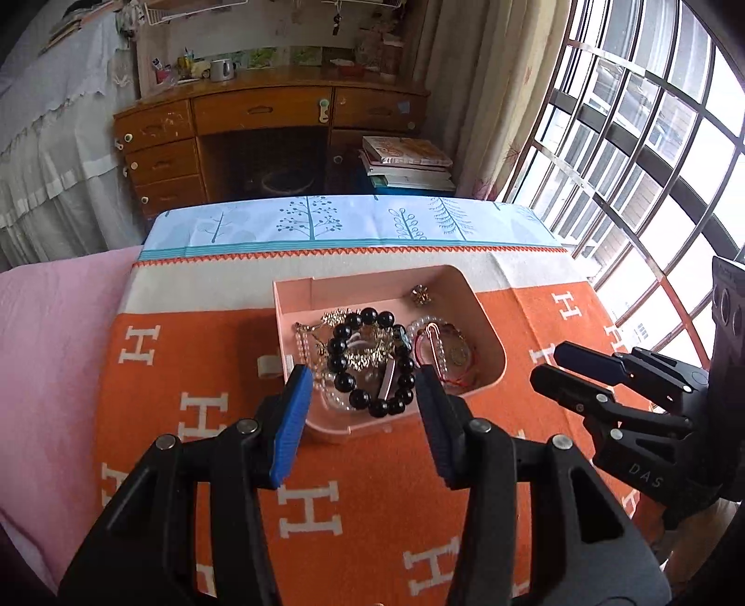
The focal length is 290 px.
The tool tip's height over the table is 11.0 cm.
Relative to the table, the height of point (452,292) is 2.6 cm.
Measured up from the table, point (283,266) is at 0.0 cm.
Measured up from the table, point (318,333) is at 1.5 cm.
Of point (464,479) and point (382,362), point (464,479) is higher.
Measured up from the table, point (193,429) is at 0.0 cm.
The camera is 23.2 cm above the table.
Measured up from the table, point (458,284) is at 3.7 cm.
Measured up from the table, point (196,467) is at 14.7 cm.
